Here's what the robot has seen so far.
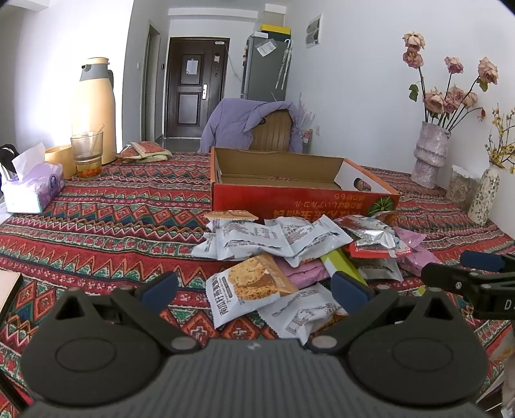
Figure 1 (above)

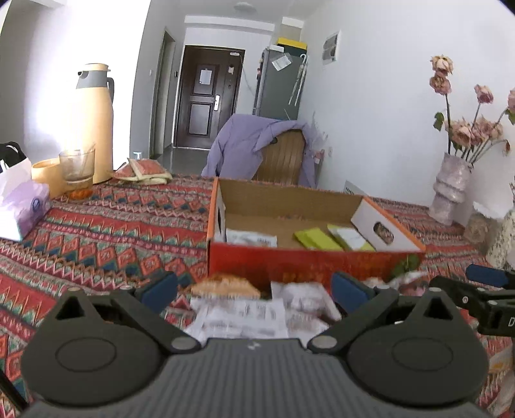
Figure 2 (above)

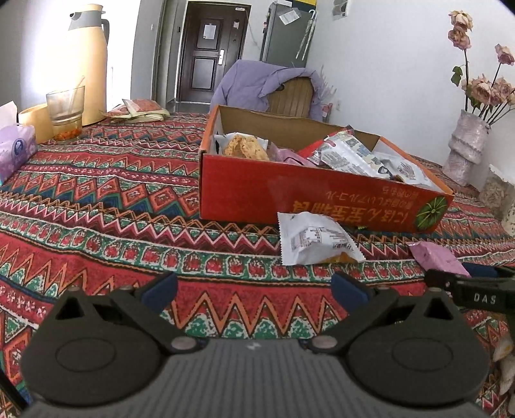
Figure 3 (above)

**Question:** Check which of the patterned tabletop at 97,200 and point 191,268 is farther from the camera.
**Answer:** Farther: the patterned tabletop at 97,200

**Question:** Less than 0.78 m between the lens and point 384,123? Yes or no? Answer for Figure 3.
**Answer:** no

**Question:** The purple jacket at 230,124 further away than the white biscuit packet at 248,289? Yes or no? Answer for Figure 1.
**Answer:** yes

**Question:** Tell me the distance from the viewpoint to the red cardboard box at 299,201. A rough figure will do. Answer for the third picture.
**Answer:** The depth is 0.2 m.

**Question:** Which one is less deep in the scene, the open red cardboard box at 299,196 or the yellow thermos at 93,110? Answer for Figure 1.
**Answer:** It looks like the open red cardboard box is nearer.

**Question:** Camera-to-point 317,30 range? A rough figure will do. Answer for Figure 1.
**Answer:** Estimated at 1.8 m.

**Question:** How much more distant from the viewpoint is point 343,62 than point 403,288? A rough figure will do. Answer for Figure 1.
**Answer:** Just about 1.2 m.

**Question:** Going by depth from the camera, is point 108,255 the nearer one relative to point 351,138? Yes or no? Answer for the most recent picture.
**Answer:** yes

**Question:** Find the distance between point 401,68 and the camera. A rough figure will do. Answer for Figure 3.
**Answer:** About 0.9 m.

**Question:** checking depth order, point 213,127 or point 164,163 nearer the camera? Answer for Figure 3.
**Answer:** Point 213,127 is nearer the lens.

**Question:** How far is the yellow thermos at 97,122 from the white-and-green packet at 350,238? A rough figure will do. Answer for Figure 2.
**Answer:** I'd say 0.6 m.

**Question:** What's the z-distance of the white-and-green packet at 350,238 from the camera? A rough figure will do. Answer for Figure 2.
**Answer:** That's 0.4 m.

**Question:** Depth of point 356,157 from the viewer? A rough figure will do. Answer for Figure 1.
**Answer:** Its depth is about 1.4 m.

